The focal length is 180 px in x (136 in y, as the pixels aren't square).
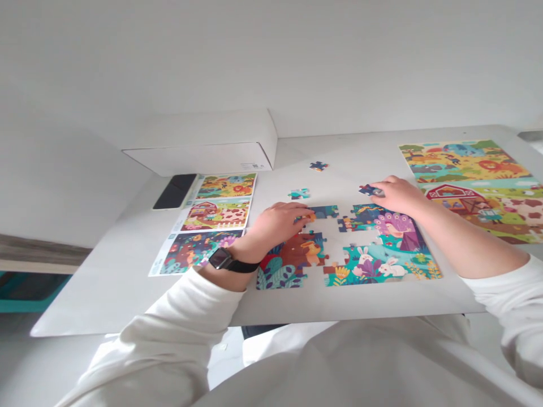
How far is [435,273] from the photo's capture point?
260 mm

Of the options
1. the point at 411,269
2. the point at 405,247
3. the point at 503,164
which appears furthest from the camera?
the point at 503,164

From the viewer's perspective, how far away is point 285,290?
33.7cm

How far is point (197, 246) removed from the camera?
465 mm

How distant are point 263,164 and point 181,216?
11.13 inches

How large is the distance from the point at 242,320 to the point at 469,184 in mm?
666

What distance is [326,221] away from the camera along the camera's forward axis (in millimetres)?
407

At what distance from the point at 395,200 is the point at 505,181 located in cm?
36.8

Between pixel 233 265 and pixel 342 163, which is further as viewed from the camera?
pixel 342 163

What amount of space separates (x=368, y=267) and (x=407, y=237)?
0.410 ft

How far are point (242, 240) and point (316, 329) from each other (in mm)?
309

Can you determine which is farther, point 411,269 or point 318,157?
point 318,157

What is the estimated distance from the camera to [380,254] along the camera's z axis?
0.316m

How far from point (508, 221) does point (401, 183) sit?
11.17 inches

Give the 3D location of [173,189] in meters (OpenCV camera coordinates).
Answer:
(-0.266, -0.052, 0.617)

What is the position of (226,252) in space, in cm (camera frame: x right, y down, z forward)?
(-7.0, 10.8, 32.4)

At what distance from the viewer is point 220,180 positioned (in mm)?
609

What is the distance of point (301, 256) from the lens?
371 millimetres

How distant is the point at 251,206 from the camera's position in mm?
505

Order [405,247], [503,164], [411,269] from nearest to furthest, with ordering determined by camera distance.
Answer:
[411,269], [405,247], [503,164]

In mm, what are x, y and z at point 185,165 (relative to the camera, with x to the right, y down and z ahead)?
(-234, -142, 616)

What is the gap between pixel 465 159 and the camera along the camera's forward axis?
40.3cm

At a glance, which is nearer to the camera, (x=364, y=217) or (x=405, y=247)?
(x=405, y=247)
